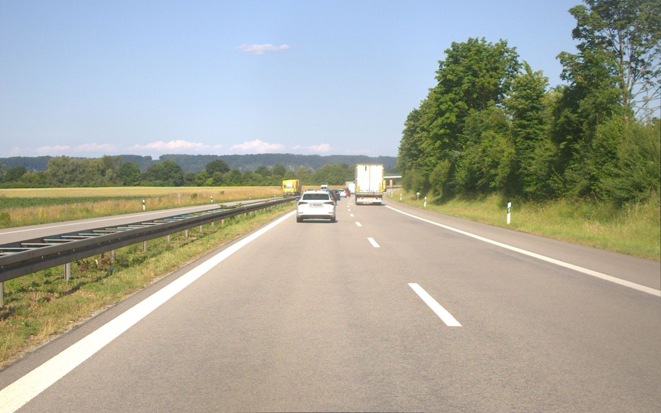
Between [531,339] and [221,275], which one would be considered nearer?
[531,339]

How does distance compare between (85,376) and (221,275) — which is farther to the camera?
(221,275)

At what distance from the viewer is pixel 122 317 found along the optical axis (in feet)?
45.2

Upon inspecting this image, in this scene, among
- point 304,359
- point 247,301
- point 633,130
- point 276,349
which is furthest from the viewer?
point 633,130

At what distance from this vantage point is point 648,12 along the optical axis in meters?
53.0

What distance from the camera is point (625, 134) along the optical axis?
49237 mm

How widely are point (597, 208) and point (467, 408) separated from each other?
43.8 meters

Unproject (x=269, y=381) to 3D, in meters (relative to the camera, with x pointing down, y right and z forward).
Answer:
(1.42, -0.47, 9.39)

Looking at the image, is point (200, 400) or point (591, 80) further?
point (591, 80)

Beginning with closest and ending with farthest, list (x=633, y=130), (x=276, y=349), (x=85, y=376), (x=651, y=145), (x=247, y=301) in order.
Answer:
(x=85, y=376) < (x=276, y=349) < (x=247, y=301) < (x=651, y=145) < (x=633, y=130)

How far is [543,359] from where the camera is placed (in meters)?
10.6

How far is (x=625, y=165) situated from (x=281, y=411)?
42975mm

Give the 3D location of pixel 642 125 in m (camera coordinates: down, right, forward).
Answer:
(-2.97, 12.25, 45.99)

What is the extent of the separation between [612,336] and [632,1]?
139ft

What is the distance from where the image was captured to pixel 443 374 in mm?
9792

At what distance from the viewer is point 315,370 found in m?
9.93

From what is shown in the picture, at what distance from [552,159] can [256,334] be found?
5336 cm

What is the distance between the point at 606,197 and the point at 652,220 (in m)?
9.76

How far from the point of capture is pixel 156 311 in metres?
14.4

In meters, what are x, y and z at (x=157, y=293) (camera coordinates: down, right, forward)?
(1.30, -2.45, 16.89)

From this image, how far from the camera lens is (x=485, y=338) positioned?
12.1m

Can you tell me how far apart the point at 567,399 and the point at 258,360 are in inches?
117

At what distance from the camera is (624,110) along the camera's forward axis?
5023cm
